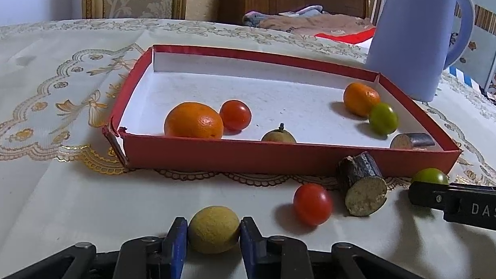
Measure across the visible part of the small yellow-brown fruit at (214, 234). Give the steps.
True size ≈ 2.5 cm
Edges: (214, 205), (214, 254)
Size in the image = 254 - 205 = 49 px
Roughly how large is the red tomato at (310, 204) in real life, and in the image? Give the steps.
True size ≈ 2.6 cm
Edges: (294, 213), (330, 195)
Size in the image = √((330 - 294)² + (213 - 195)²) = 40 px
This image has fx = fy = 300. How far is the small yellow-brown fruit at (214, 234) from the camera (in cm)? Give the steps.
Depth = focal length × true size / size in the image = 300 × 2.5 / 49 = 15.3 cm
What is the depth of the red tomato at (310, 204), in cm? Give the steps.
Depth = focal length × true size / size in the image = 300 × 2.6 / 40 = 19.5 cm
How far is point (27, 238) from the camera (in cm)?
14.7
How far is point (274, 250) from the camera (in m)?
0.103
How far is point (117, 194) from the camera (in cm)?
19.0
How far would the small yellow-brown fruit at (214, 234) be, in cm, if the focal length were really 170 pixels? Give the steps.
Depth = focal length × true size / size in the image = 170 × 2.5 / 49 = 8.7 cm
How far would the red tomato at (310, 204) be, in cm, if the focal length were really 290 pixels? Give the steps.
Depth = focal length × true size / size in the image = 290 × 2.6 / 40 = 18.9 cm
